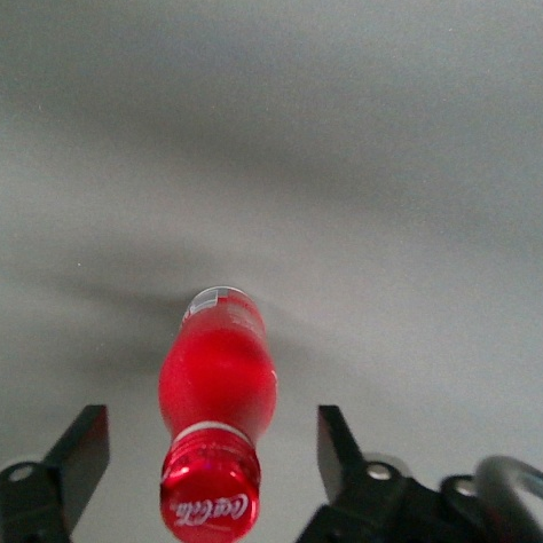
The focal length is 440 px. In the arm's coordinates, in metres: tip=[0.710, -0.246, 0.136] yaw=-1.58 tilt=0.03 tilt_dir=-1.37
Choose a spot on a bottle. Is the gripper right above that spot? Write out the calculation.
Bottle: pixel (218, 385)
Going straight down, the gripper lands at: (206, 420)
Offset right in the image ≈ 0.005 m
Offset up in the image ≈ 0.013 m
Image right, in the arm's axes = (cos(yaw), sin(yaw)) = (cos(-1.58), sin(-1.58)) = (-0.009, -1.000)
Image up, in the arm's axes = (-sin(yaw), cos(yaw)) = (1.000, -0.009)
Move = offset right × image right + offset up × image up = 0.005 × (-0.009, -1.000) + 0.013 × (1.000, -0.009) = (0.013, -0.005) m
New position = tip + move = (0.710, -0.246) + (0.013, -0.005) = (0.723, -0.251) m
Distance to move = √(0.013² + (-0.005)²) = 0.014 m
Lined up (within 0.02 m)? 0.014 < 0.02, so yes
